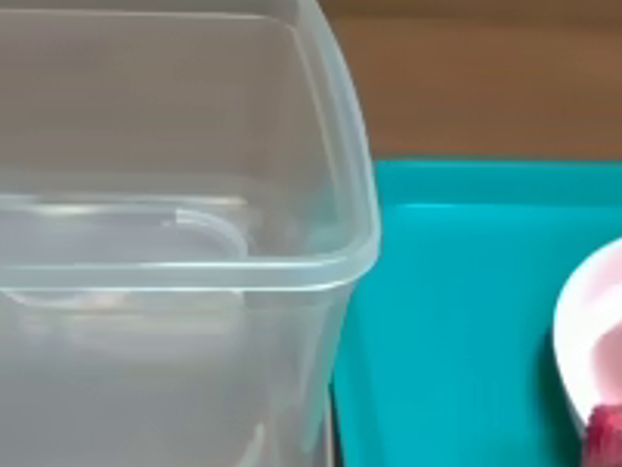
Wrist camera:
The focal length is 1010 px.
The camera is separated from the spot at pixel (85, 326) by 253 millimetres.
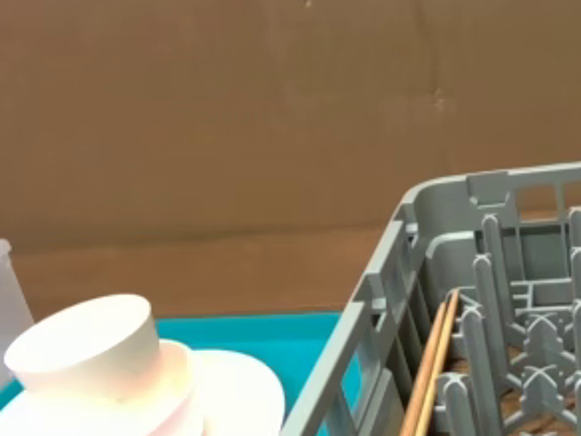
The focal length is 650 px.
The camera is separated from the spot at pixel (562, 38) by 526 millimetres.
